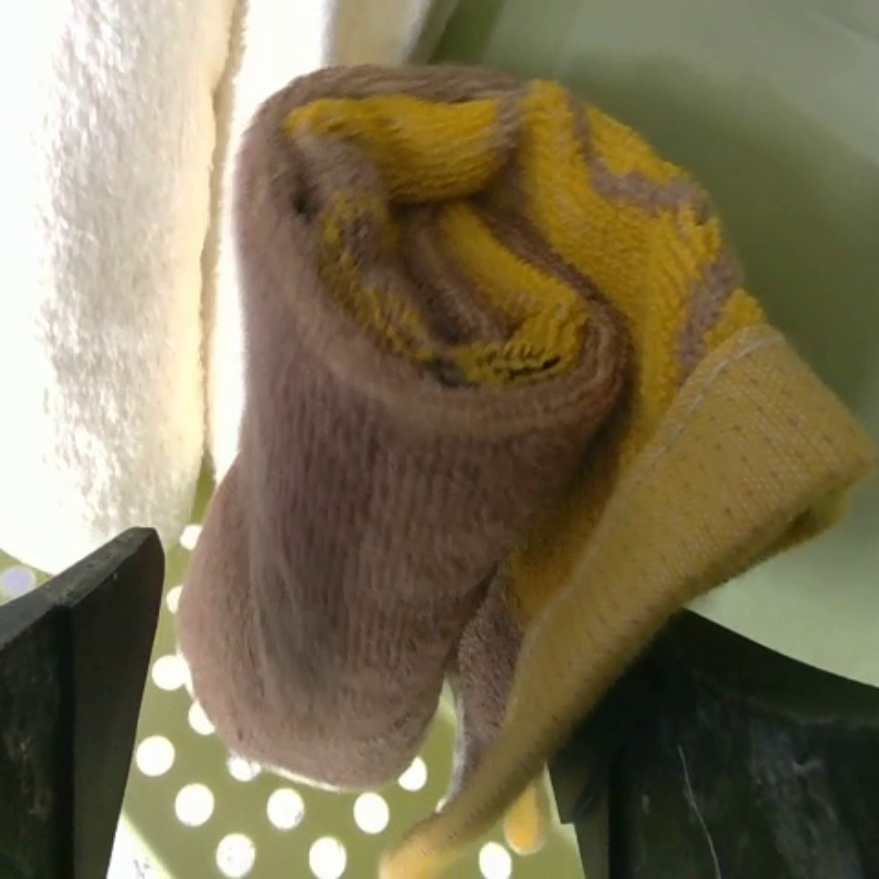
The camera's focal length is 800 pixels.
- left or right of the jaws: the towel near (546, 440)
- I'd say right.
